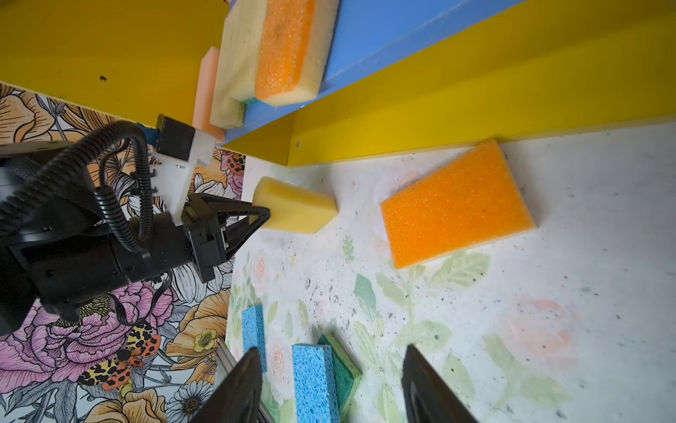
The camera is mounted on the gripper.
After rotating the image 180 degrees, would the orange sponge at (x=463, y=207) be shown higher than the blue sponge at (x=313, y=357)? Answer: no
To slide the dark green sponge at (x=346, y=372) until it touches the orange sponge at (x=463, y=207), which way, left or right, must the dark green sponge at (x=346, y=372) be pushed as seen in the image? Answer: right
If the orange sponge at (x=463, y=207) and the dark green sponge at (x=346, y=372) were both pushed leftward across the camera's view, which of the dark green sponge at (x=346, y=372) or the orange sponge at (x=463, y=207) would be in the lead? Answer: the dark green sponge
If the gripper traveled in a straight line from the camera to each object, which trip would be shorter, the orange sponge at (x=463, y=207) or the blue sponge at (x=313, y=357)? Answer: the orange sponge
